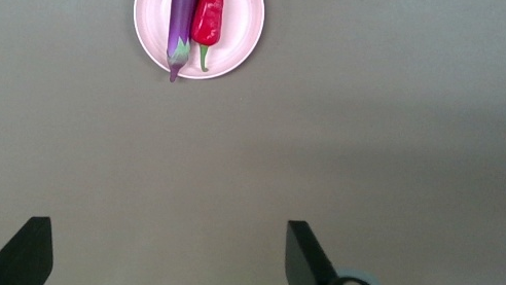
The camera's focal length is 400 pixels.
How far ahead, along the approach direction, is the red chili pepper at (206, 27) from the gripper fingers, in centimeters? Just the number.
42.3
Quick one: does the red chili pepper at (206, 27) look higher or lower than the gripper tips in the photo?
higher
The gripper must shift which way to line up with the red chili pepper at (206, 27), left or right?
right
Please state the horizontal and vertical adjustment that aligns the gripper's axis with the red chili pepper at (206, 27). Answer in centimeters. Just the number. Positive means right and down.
(2.6, -12.0)
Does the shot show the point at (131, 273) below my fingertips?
yes
